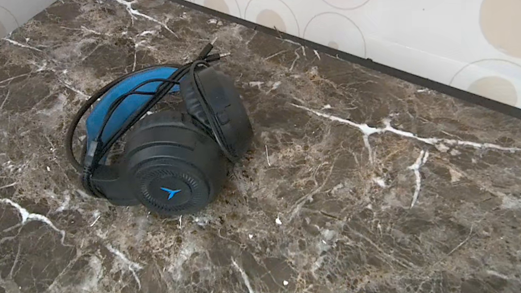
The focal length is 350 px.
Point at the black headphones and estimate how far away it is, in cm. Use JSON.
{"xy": [182, 147], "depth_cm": 31.0}
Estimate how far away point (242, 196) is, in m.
0.380
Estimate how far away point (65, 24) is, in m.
0.598
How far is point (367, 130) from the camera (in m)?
0.419
